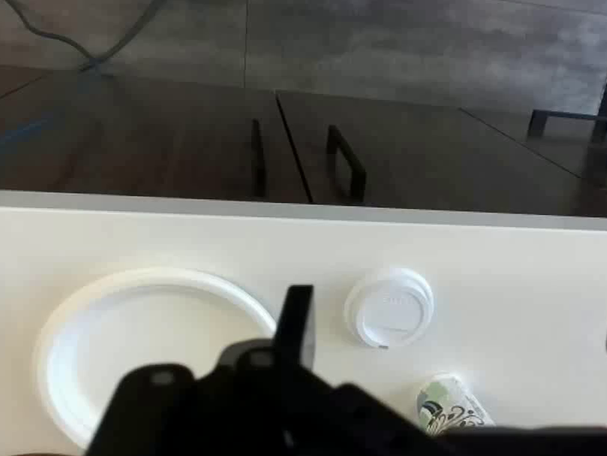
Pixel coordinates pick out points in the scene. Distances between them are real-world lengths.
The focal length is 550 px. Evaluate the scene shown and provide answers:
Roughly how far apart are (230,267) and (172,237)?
58mm

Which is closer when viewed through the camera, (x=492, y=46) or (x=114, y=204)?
(x=114, y=204)

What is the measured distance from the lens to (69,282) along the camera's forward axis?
1.641 feet

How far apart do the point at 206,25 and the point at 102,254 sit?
1.041 m

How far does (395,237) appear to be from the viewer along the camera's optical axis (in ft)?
1.697

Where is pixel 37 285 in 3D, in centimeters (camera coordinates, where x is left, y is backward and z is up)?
(22.7, -49.8, -5.0)

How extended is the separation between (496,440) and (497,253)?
476 mm

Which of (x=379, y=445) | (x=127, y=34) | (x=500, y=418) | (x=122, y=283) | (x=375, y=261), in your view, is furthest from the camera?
(x=127, y=34)

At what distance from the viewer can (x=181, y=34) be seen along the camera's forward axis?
1.399 meters

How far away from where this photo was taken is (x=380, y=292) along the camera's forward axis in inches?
20.72

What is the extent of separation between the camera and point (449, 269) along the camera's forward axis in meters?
0.538

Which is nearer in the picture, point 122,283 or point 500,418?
point 122,283

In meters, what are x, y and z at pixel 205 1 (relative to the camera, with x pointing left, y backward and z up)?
(0.232, -1.375, 0.545)

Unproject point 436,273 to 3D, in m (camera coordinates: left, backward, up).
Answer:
(-0.133, -0.538, -0.046)

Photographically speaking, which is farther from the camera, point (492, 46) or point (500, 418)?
point (492, 46)

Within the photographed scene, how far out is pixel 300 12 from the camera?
1.399 meters

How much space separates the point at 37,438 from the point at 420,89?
124.1 centimetres

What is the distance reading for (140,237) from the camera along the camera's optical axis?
1.611ft

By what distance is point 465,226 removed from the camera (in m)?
0.520

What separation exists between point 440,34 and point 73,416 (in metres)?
1.277

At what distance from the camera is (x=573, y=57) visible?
4.896ft

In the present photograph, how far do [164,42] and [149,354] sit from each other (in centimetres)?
105.7

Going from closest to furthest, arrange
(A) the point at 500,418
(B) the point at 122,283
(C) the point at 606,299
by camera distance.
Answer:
1. (B) the point at 122,283
2. (C) the point at 606,299
3. (A) the point at 500,418
